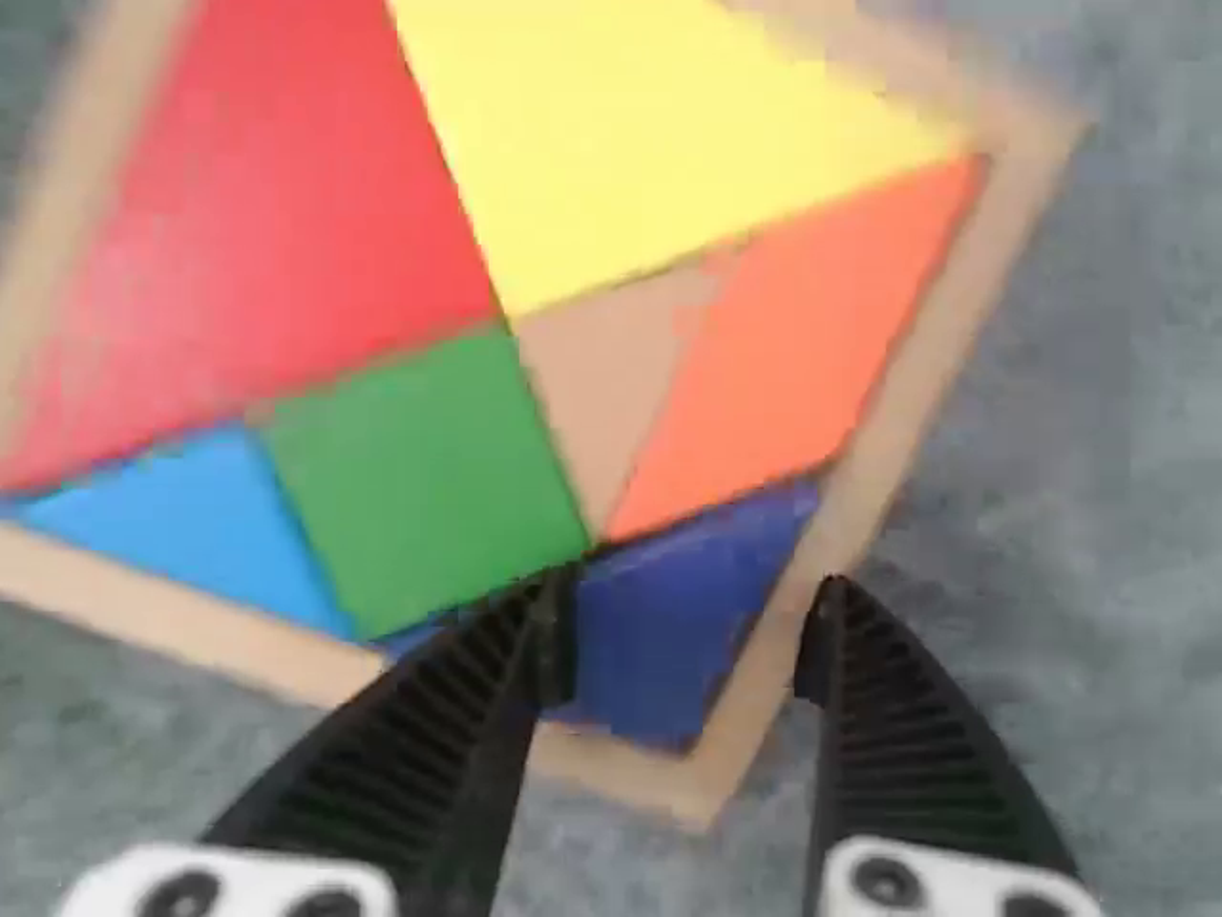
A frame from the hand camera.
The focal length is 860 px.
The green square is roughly 0.04 metres across.
